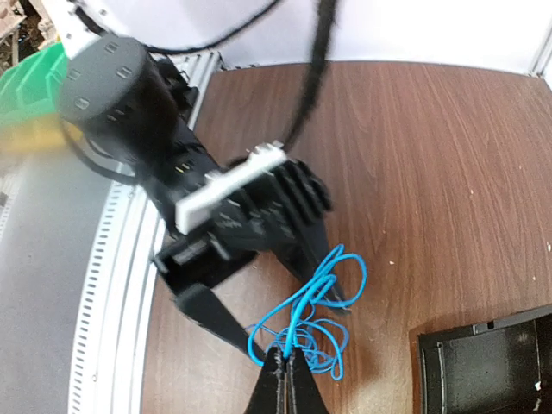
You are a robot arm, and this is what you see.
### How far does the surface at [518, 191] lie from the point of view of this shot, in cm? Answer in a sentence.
Seen from the camera, the surface at [518, 191] lies at a depth of 31.7 cm.

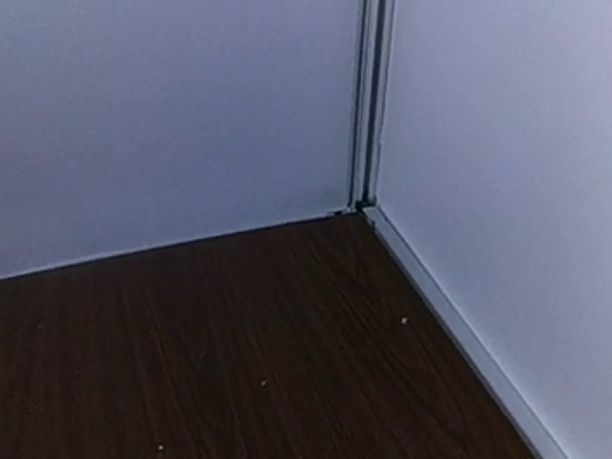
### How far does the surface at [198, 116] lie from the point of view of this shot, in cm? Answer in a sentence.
Seen from the camera, the surface at [198, 116] lies at a depth of 67.1 cm.

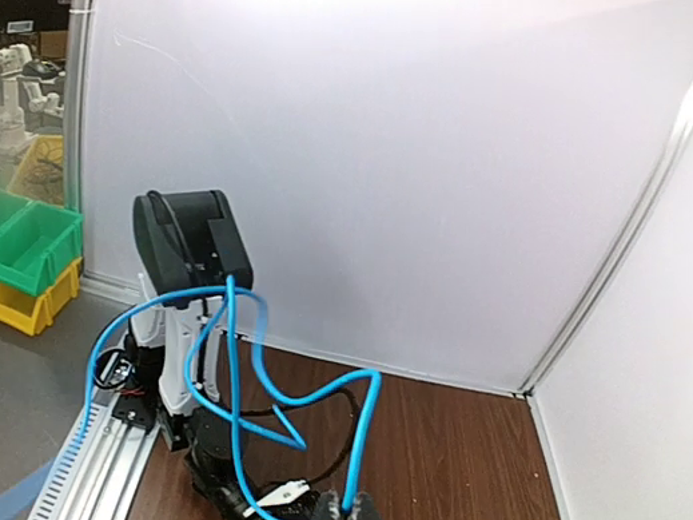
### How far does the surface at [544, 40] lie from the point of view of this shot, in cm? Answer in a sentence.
Seen from the camera, the surface at [544, 40] lies at a depth of 59.6 cm.

